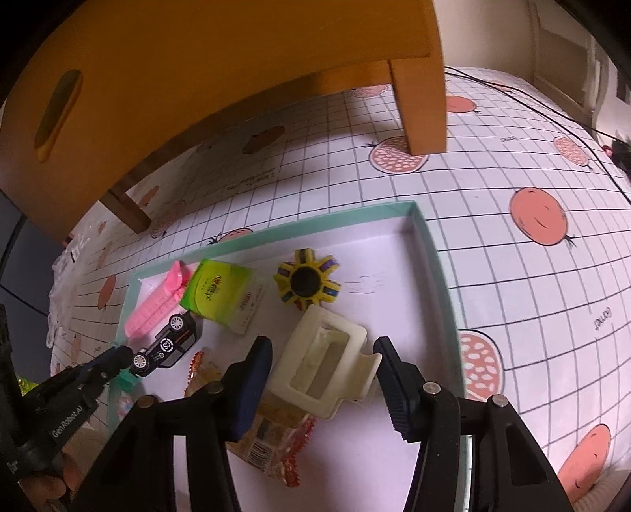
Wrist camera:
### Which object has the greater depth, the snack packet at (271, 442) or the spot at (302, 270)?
the spot at (302, 270)

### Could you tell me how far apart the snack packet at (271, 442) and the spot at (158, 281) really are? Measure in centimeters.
~20cm

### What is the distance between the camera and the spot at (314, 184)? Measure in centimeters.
~22cm

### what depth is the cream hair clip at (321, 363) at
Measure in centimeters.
~11cm

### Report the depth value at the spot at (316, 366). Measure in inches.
~4in

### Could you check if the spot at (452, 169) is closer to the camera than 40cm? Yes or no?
yes

